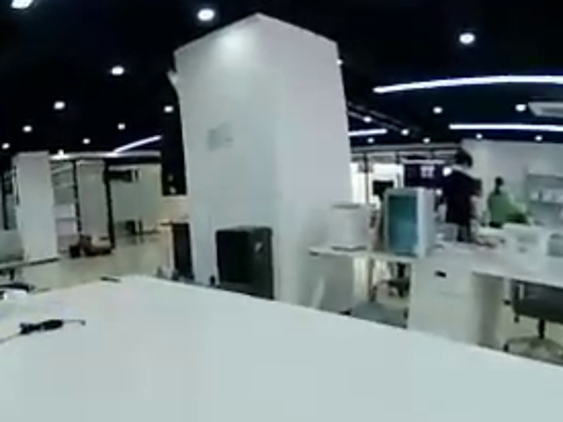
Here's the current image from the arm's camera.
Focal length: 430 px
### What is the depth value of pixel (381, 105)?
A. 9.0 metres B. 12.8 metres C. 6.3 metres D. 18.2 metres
C. 6.3 metres

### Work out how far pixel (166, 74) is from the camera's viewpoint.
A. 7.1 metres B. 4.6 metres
B. 4.6 metres

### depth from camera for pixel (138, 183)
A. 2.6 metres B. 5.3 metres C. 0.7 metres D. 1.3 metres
B. 5.3 metres

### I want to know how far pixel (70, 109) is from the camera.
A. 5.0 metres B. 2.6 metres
A. 5.0 metres

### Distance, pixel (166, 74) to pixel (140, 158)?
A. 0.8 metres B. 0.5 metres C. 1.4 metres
C. 1.4 metres

